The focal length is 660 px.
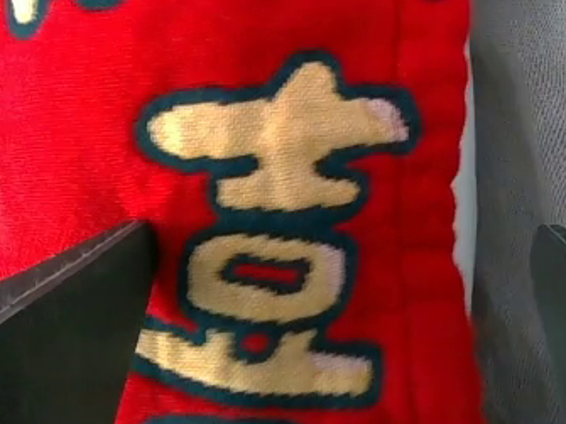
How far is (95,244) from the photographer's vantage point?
0.131 metres

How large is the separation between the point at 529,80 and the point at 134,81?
11.9 centimetres

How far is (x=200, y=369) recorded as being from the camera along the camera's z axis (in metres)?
0.152

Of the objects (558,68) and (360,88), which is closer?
(360,88)

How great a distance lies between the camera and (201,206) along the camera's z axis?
0.472 feet

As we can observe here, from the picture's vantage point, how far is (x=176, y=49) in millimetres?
139

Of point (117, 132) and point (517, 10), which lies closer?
point (117, 132)

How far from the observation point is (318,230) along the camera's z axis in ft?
0.468

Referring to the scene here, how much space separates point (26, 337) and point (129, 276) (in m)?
0.039

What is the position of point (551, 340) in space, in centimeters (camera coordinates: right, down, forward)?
(5.5, 2.7, 13.2)

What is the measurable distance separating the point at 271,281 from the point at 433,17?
0.222 feet

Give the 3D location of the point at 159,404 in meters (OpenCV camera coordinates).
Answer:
(-0.027, 0.043, 0.157)

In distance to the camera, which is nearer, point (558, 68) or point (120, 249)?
point (120, 249)

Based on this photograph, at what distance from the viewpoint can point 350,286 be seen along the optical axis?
0.481 feet

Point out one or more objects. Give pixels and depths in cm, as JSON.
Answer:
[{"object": "pillowcase", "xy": [259, 81], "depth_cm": 13.8}]

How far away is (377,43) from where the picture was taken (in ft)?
0.455

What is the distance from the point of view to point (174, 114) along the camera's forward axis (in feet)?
0.463
